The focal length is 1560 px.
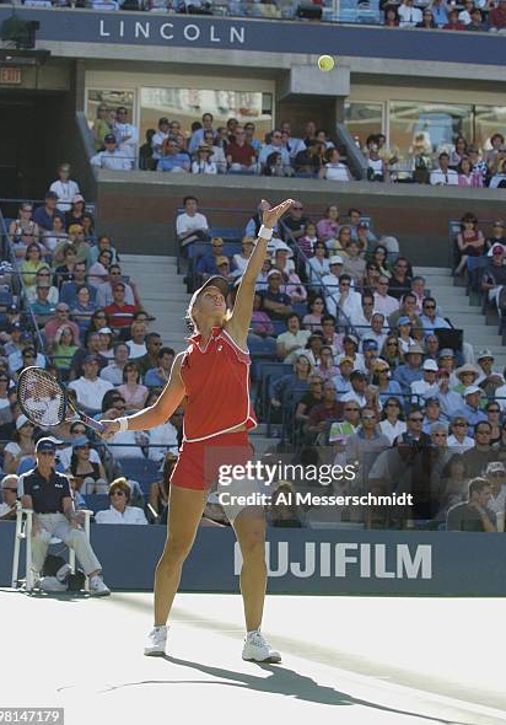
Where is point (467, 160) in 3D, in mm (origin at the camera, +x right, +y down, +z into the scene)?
(3595, -3389, 26201)

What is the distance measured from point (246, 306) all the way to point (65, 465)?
8.57 meters

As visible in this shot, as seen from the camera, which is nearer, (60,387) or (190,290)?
(60,387)

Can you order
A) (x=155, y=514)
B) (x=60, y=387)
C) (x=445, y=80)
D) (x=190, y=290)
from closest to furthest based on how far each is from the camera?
(x=60, y=387)
(x=155, y=514)
(x=190, y=290)
(x=445, y=80)

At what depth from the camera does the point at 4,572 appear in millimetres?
14485

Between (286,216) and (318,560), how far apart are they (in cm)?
907

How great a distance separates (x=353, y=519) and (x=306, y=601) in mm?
1893

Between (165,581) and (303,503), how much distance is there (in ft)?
23.7

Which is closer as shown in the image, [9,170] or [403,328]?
[403,328]

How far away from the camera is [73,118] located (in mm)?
26168

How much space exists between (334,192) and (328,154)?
0.66 m

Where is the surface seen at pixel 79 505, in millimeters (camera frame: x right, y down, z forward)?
(-1664, 1370, 14954)

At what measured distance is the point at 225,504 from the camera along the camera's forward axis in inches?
304

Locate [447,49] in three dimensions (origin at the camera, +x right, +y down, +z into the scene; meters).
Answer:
(3.31, -5.32, 26.57)

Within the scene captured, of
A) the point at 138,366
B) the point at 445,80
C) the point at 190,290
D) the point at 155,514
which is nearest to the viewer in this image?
the point at 155,514

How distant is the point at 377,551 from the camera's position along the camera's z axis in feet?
50.1

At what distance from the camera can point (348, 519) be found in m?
15.2

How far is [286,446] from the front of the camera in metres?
15.6

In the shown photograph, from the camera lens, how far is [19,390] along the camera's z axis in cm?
874

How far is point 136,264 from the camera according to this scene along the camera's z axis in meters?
23.4

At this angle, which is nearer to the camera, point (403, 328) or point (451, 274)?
point (403, 328)

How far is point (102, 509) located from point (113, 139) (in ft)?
34.8

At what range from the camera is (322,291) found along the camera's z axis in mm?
21515
